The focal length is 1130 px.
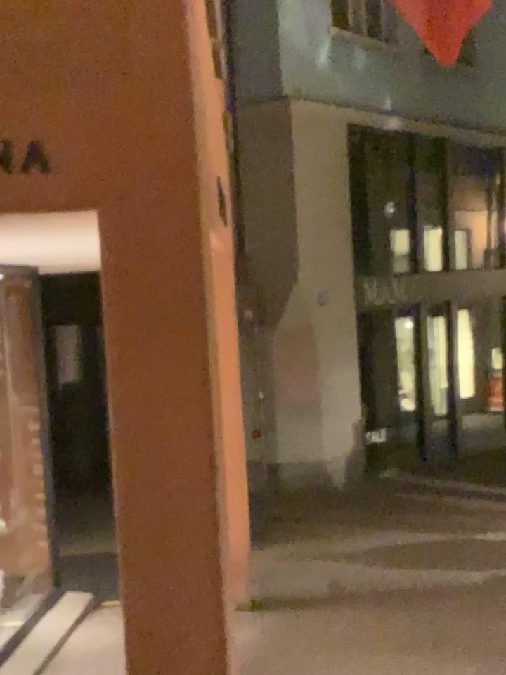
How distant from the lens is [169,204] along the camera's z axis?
10.3 feet

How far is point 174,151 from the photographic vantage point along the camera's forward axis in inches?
124

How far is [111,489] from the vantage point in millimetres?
3182

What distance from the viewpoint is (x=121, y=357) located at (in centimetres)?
314

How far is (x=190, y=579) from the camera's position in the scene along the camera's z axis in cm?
317
